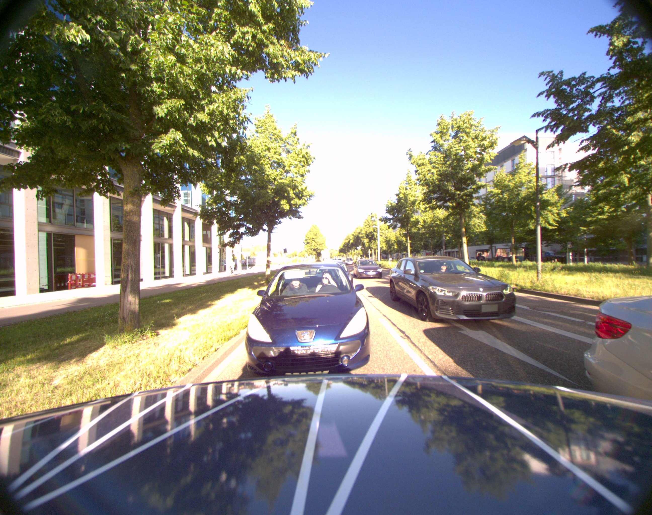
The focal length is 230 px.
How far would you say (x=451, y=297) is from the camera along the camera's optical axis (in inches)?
180

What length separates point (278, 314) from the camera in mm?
3344

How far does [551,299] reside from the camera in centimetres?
752

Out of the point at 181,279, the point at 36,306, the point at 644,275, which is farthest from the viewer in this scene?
the point at 181,279

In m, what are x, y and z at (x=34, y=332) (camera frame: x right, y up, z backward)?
(-7.47, -1.84, -5.85)

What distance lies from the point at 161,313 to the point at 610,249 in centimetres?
6713

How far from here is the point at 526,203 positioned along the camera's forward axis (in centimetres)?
2211

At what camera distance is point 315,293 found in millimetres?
5795

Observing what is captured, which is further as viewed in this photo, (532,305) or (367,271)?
(367,271)

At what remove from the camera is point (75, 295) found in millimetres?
11589

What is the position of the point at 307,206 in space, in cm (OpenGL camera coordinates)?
(-117, 309, -1324)

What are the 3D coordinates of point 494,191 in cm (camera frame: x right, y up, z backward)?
(1762, 724, -2411)

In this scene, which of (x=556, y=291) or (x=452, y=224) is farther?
(x=452, y=224)

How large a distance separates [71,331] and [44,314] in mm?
3663

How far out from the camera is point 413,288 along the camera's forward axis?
5828 millimetres

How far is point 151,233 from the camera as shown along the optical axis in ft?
61.7

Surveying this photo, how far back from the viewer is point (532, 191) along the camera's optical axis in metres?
24.2

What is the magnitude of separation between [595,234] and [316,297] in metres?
36.0

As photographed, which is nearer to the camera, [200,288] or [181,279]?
[200,288]

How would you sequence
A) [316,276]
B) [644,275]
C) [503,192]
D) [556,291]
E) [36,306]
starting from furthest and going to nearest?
[503,192]
[644,275]
[36,306]
[556,291]
[316,276]

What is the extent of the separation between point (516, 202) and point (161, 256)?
3615 cm

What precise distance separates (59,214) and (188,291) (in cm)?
992

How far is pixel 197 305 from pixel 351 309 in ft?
24.9
